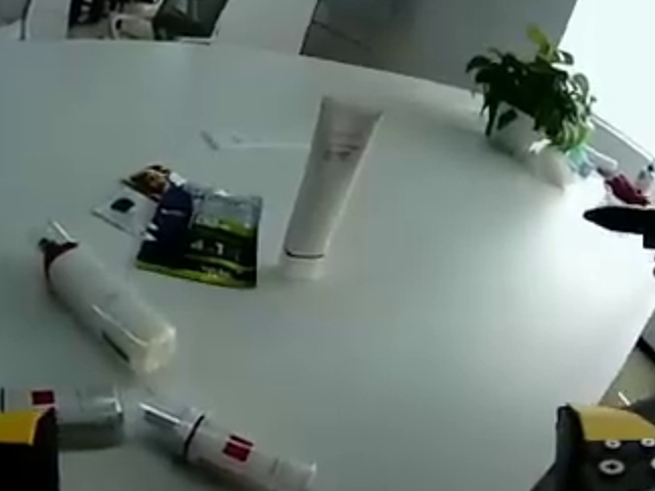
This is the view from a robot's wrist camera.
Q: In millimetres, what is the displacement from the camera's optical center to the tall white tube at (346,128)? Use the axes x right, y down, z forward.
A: 29, -75, 341
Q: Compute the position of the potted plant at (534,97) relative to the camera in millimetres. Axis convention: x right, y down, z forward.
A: 595, -325, 993
